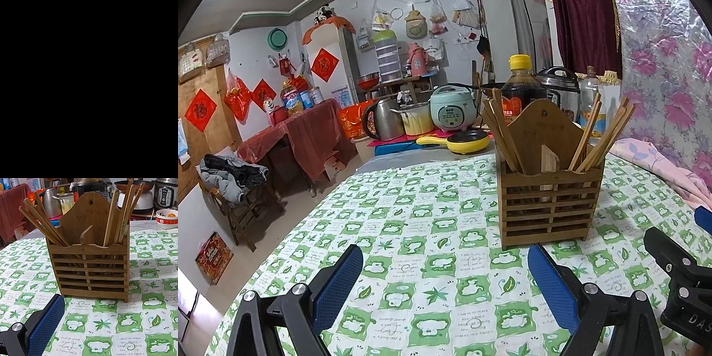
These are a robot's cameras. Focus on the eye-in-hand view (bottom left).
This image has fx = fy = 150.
distance from pixel (x=45, y=266) to the green-checked tablecloth seen at (x=126, y=346)	0.333 metres
the wooden holder seen at (x=90, y=252) z-depth	0.249 metres
pixel (x=64, y=342) depth estimate	0.225 metres
pixel (x=129, y=321) vs the green-checked tablecloth seen at (x=126, y=346) nearer	The green-checked tablecloth seen at (x=126, y=346)
pixel (x=99, y=229) distance to camera	0.284 metres
pixel (x=58, y=293) range from camera	0.339 metres
distance camera to pixel (x=45, y=266)	0.451 metres
